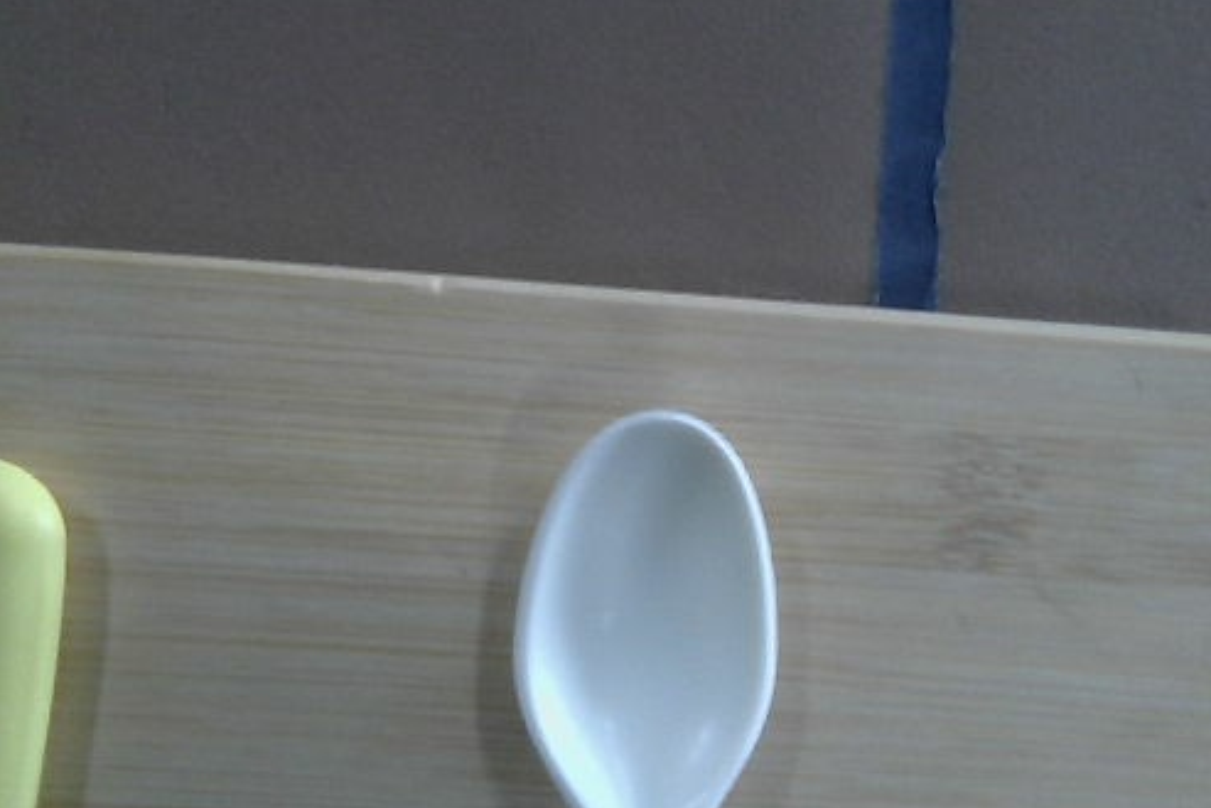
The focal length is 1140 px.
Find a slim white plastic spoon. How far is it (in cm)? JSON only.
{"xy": [647, 598], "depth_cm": 14.7}
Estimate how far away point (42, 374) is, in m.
0.150
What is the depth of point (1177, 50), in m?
0.170
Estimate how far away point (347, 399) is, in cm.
15.3
